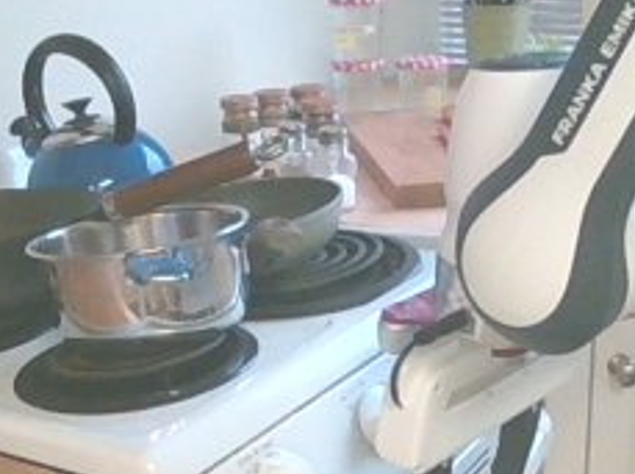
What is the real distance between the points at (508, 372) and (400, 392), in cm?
10.3
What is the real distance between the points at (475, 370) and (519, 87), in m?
0.186
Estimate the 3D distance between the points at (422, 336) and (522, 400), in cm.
13.5
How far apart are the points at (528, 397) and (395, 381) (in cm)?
14.3
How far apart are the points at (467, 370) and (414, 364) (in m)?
0.042
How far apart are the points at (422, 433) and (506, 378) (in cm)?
9.1
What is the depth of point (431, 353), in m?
0.694
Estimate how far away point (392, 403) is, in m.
0.699
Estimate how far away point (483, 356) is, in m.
0.717
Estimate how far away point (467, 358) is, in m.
0.703
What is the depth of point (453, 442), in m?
0.726
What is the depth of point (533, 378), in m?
0.784
